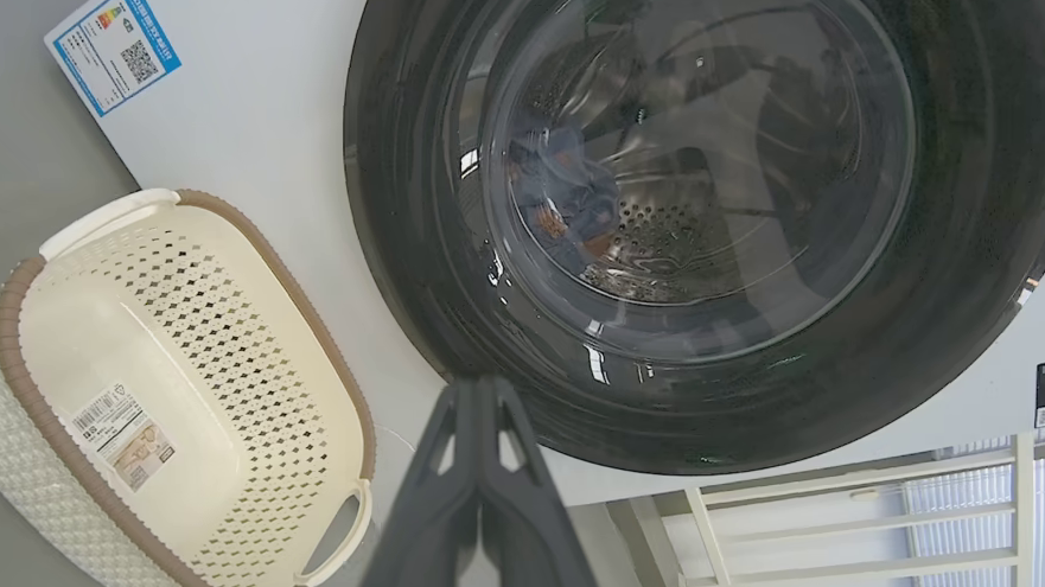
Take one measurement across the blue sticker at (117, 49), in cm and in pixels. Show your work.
Physical size ≈ 6.9 cm
Edges: (92, 11), (143, 89)
Size in the image = √((143 - 92)² + (89 - 11)²) = 93 px
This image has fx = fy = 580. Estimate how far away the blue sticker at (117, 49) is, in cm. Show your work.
Distance = focal length × physical size / size in the image = 580 × 6.9 / 93 = 43.0 cm
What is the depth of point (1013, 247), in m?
0.336
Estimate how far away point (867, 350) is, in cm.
40.8
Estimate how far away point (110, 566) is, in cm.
36.8
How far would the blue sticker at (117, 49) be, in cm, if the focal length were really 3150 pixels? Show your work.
Distance = focal length × physical size / size in the image = 3150 × 6.9 / 93 = 233.7 cm
